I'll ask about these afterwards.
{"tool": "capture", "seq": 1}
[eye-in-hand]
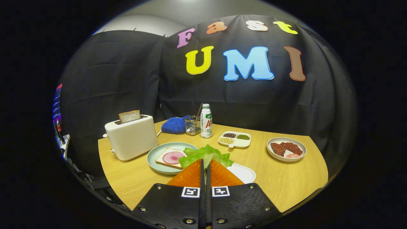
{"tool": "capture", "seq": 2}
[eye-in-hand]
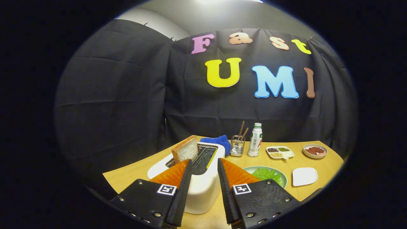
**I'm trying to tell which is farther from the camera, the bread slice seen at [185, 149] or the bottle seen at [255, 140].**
bottle

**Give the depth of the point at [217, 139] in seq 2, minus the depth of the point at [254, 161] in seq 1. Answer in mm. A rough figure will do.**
258

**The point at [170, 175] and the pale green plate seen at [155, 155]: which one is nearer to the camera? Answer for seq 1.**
point at [170, 175]

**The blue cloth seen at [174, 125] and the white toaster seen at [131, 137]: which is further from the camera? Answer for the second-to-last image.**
blue cloth

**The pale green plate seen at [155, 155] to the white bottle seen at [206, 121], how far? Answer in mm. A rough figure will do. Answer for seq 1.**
311

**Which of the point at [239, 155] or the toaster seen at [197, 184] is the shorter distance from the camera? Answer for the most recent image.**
toaster seen at [197, 184]

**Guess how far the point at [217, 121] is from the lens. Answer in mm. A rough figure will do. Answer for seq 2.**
801

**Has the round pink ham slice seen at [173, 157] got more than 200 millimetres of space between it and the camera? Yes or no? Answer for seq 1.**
Yes

